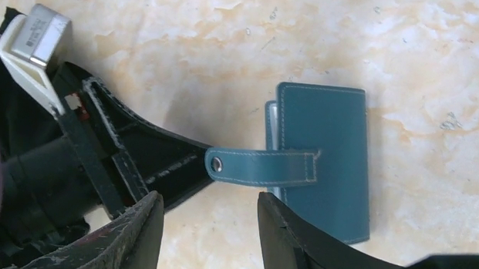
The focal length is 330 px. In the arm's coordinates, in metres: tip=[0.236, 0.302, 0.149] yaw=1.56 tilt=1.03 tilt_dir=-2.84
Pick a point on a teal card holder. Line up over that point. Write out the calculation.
Teal card holder: pixel (310, 166)
Going straight down, the gripper lands at: (291, 189)
Gap right in the picture ≈ 0.029 m
Gap up in the picture ≈ 0.015 m
Picture right, in the arm's axes = (cos(yaw), sin(yaw)) = (cos(1.56), sin(1.56)) = (0.011, 1.000)
Picture up, in the arm's axes = (-sin(yaw), cos(yaw)) = (-1.000, 0.011)
Move = gap right · picture right + gap up · picture up = 0.029 · (0.011, 1.000) + 0.015 · (-1.000, 0.011) = (-0.015, 0.029) m
Goal = tip + move = (0.236, 0.302) + (-0.015, 0.029) = (0.221, 0.331) m
Distance to move = √((-0.015)² + 0.029²) = 0.033 m
Already lined up (within 0.02 m)? 0.033 ≥ 0.02, so no
